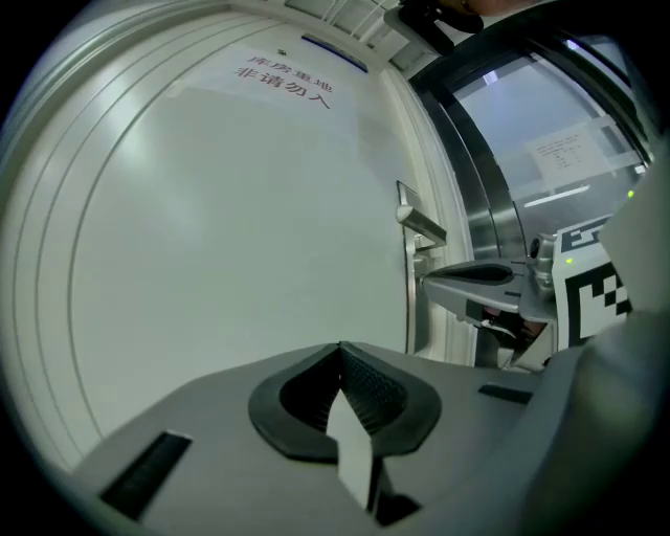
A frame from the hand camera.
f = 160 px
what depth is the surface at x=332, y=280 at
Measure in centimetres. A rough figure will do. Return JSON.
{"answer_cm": 17}

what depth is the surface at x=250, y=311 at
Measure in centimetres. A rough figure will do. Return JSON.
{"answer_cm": 12}

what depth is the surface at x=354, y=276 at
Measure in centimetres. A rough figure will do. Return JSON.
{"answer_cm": 19}

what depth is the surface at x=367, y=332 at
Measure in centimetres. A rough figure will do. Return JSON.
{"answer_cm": 19}

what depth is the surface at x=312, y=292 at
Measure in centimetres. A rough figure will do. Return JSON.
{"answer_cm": 16}

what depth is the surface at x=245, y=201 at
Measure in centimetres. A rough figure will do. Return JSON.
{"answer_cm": 13}

